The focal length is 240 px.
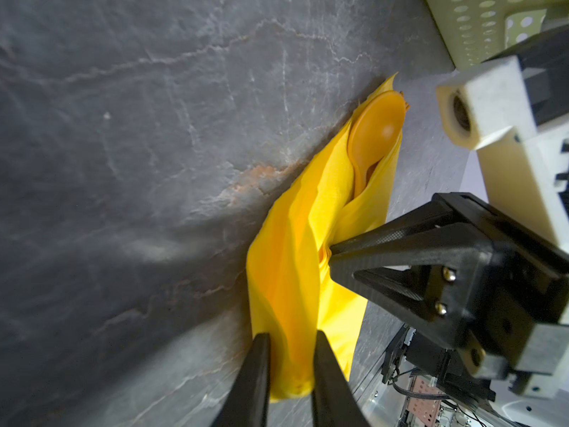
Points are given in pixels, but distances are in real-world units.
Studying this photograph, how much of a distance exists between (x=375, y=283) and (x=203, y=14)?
0.493 ft

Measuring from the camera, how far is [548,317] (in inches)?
3.90

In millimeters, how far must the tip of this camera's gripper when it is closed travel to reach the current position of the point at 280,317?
15

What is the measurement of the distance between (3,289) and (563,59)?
191 millimetres

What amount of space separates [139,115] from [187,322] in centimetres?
7.2

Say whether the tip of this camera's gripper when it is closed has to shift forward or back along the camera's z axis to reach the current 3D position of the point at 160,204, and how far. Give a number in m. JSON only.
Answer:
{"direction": "back", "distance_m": 0.018}

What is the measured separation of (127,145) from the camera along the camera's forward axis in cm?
6.7

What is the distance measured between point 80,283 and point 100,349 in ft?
0.075

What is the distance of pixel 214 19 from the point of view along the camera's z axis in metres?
0.075

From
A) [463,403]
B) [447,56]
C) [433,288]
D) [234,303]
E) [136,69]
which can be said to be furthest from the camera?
[463,403]

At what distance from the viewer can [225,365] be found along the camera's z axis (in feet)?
0.387

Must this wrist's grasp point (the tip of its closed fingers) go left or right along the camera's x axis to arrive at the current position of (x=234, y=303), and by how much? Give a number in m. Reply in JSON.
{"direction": "left", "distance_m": 0.023}

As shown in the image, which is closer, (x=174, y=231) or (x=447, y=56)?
(x=174, y=231)

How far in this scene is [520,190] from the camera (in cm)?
11.7

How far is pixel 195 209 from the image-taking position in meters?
0.086

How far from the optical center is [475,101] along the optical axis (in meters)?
0.101

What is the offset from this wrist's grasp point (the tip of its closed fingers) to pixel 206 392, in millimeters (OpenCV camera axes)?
(-36, 28, 18)

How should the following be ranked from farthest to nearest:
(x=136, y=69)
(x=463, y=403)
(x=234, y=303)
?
(x=463, y=403), (x=234, y=303), (x=136, y=69)

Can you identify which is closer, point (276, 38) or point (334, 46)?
point (276, 38)

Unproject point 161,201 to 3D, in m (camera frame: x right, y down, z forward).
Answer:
(-0.039, -0.004, 0.077)

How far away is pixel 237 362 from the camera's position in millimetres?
124

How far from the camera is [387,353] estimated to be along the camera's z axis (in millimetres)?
396

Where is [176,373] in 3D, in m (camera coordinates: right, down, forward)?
(-0.044, 0.060, 0.098)

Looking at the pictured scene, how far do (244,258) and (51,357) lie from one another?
65 millimetres

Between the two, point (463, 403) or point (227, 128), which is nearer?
point (227, 128)

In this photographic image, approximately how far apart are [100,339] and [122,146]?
55 mm

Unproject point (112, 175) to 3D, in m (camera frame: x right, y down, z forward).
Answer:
(-0.047, -0.010, 0.066)
